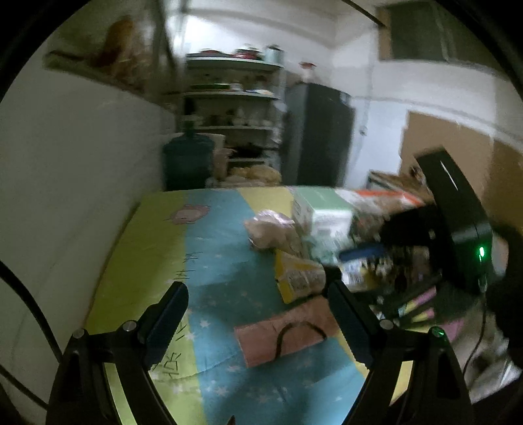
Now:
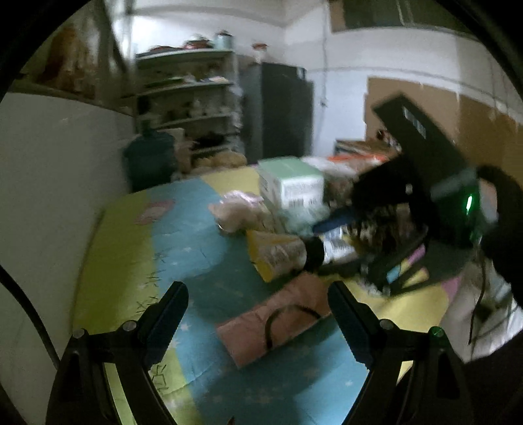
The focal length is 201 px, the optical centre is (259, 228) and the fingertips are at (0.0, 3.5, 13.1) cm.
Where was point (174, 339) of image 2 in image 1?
[192, 333]
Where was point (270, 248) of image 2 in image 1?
[294, 273]
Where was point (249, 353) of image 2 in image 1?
[259, 356]
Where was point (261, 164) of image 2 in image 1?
[297, 189]
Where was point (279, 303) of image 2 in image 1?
[293, 318]
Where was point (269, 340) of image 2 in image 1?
[279, 348]
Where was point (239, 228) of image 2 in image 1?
[269, 246]
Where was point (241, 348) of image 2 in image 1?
[253, 350]
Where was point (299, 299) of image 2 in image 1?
[311, 319]
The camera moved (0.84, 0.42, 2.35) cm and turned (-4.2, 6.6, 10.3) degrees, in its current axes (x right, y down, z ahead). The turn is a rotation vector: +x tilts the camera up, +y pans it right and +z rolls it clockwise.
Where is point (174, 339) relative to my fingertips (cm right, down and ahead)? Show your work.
In image 1: (192, 333)
Lens distortion: too large to triangulate
Depth by eye ≈ 13.6 cm
Right of the camera ≈ -7.0 cm
Down from the camera ≈ 9.1 cm
Offset = (right, down, depth) − fingertips = (-7.0, 9.1, 13.6) − (0.0, 3.5, 13.1) = (-7.0, 5.6, 0.5) cm
If I closed now, would that point be between the fingertips? no
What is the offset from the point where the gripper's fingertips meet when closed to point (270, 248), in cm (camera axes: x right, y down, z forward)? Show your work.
In image 1: (294, 273)
Lens distortion: small
Without the rotation = (294, 273) rotated by (4.2, -6.6, -10.3) degrees = (276, 253)
Shift in x = 276 − 270 = 6 px, too small to triangulate
Depth by eye ≈ 17.8 cm
Right of the camera = (x − centre x) × depth / focal length = (270 − 259) × 17.8 / 201 = 1.0 cm
Down from the camera = (y − centre y) × depth / focal length = (248 − 228) × 17.8 / 201 = 1.8 cm
Offset = (right, down, depth) − fingertips = (1.0, 1.8, 17.8) − (0.0, 3.5, 13.1) = (1.0, -1.7, 4.7) cm
If I closed now, would that point be between the fingertips? no
